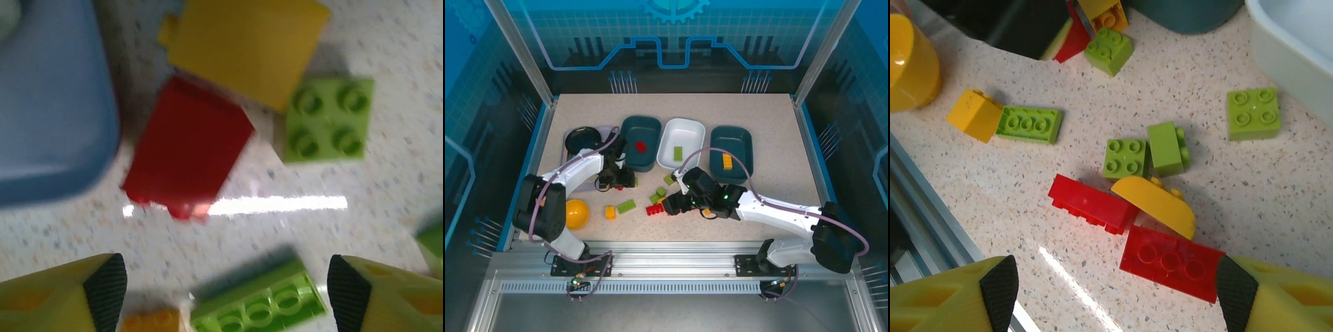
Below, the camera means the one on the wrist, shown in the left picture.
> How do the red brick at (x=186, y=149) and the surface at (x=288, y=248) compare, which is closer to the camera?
red brick at (x=186, y=149)
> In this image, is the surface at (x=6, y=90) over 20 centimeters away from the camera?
no
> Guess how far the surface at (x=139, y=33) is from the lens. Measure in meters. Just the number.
0.109
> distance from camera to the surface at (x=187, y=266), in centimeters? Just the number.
15.1
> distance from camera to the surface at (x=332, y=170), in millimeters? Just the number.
136
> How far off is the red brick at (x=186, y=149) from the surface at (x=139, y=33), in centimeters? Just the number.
5.0
